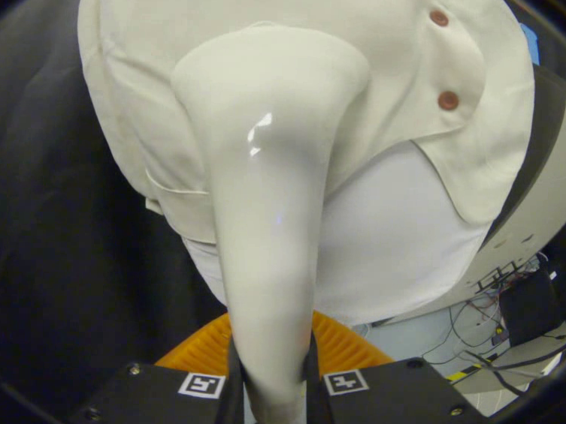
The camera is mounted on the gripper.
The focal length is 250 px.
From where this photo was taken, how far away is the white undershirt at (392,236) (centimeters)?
About 22.2 centimeters.
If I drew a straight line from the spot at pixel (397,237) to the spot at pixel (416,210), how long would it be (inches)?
About 1.5 inches.
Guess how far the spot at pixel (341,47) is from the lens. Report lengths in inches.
About 4.0 inches.
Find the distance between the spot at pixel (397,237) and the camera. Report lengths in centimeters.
About 22.3 centimeters.
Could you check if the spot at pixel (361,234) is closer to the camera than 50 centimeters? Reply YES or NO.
YES.
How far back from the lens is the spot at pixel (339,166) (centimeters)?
About 16.6 centimeters.
